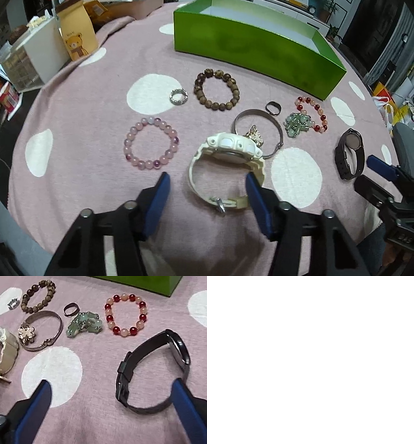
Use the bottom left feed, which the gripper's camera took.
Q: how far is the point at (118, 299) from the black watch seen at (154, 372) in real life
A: 107 millimetres
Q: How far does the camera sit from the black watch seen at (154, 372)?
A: 166 millimetres
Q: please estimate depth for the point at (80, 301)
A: 240 millimetres
